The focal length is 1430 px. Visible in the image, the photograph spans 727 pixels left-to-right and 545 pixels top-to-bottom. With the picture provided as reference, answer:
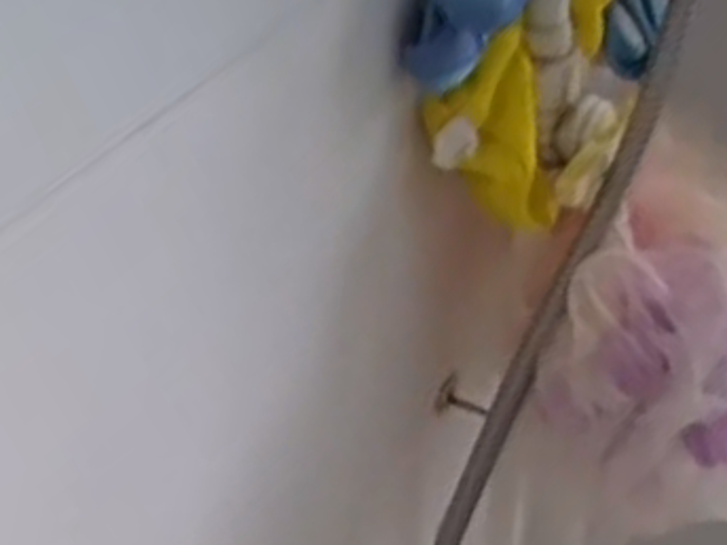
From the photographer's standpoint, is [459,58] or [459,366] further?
[459,366]

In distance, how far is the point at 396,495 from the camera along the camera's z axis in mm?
805

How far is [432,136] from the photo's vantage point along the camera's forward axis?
65.2cm

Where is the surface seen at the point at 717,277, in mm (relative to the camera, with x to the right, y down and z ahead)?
(157, 2, 638)

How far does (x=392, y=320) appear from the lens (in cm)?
75.1

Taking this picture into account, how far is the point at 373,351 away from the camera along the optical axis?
763 millimetres

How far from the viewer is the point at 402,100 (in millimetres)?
631

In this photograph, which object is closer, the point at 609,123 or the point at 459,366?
the point at 609,123

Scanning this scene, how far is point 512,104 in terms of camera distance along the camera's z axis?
2.103 ft

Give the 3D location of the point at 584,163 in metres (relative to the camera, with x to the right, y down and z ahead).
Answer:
(0.102, -0.050, 0.665)

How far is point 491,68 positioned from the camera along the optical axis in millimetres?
638

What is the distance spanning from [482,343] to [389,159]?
15.2cm

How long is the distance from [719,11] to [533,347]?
1.922 ft

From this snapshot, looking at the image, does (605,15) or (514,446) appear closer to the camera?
(605,15)

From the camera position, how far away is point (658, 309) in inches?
25.42

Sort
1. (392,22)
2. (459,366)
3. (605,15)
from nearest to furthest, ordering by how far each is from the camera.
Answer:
(392,22), (605,15), (459,366)

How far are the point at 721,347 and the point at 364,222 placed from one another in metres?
0.18

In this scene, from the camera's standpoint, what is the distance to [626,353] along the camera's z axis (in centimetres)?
65.0

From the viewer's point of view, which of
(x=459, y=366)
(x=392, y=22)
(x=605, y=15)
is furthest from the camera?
(x=459, y=366)

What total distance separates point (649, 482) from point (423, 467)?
0.18m

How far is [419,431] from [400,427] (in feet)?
0.04

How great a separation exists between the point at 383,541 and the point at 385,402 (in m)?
0.09

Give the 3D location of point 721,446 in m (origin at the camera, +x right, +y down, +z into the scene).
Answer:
(0.163, 0.079, 0.657)
